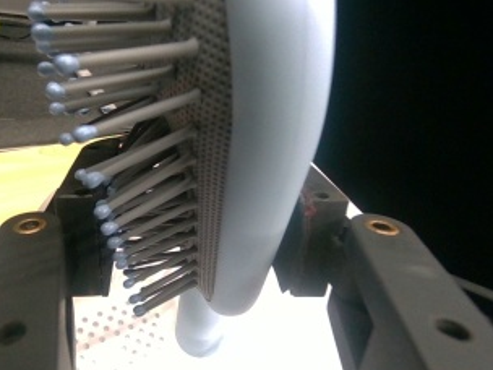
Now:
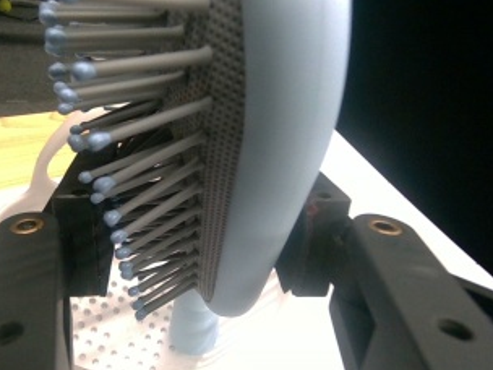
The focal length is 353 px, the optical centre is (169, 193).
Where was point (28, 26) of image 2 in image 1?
[15, 45]
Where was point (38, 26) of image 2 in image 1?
[25, 43]
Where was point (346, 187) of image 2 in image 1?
hidden
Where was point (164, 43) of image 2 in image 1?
moved
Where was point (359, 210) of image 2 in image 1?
hidden
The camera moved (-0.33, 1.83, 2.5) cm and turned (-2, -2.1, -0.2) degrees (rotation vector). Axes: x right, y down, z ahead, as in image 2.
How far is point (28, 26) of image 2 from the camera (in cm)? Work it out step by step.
Match in image 1: (15, 45)
Lens distortion: small
Corrected for the turn = (15, 45) rotated by (2, 2.1, 0.2) degrees = (28, 32)
Disparity in y = 32 - 26 = 6 px, too small to triangulate
Depth ≈ 166.8 cm
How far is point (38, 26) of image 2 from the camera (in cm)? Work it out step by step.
Match in image 1: (25, 43)
Lens distortion: small
Corrected for the turn = (25, 43) rotated by (2, 2.1, 0.2) degrees = (38, 30)
Disparity in y = 30 - 26 = 4 px, too small to triangulate
Depth ≈ 169.5 cm
